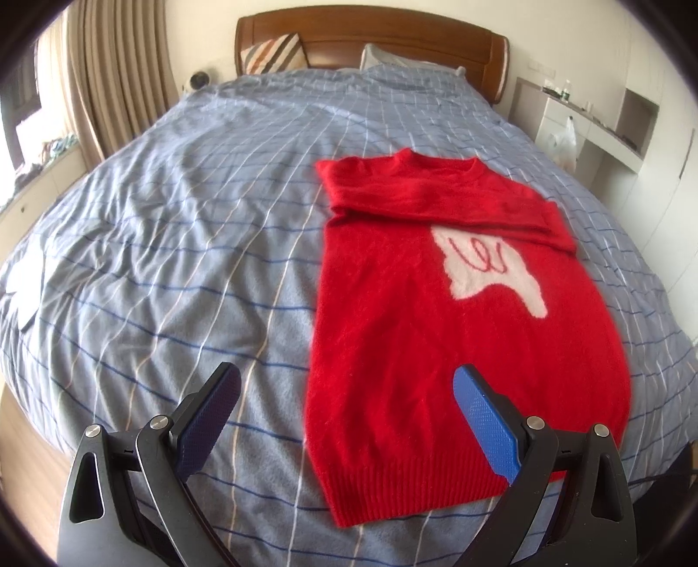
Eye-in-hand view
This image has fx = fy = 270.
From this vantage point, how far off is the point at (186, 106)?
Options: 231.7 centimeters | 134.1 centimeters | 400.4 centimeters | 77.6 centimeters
77.6 centimeters
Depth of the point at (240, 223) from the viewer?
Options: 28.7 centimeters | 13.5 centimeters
28.7 centimeters
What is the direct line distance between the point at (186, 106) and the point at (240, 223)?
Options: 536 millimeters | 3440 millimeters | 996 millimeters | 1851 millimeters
996 millimeters
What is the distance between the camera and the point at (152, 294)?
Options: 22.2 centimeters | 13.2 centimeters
22.2 centimeters
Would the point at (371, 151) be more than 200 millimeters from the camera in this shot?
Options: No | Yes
Yes
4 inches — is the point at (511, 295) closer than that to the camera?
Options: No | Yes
No
